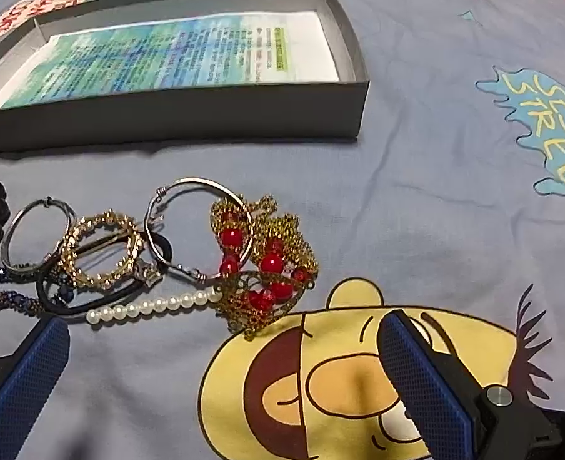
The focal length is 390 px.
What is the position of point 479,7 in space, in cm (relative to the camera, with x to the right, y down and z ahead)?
(25.6, -26.3, 37.2)

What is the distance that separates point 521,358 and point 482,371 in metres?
0.025

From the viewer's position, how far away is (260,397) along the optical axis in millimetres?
135

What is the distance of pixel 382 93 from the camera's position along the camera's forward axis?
239 millimetres

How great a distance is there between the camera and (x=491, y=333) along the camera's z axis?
145 millimetres

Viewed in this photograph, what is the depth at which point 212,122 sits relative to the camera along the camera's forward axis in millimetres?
195

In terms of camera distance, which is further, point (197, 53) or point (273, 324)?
point (197, 53)

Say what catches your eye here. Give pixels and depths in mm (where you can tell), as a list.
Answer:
- pearl strand (150, 306)
- shallow grey box (156, 124): 193 mm
- gold-and-red necklace (269, 265)
- gold ring bracelet (106, 252)
- silver bangle (187, 227)

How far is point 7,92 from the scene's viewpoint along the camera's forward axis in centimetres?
25.0

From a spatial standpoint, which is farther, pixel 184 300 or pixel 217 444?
pixel 184 300

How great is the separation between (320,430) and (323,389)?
0.053 ft

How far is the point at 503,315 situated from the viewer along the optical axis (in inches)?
5.86

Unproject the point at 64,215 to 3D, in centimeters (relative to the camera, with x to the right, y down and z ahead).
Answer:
(-11.2, -0.7, 17.6)

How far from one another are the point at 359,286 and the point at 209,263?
2.50 inches

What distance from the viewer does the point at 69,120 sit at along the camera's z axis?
185mm

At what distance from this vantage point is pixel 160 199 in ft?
0.559

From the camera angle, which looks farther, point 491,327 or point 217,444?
point 491,327

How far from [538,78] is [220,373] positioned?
13.56 inches
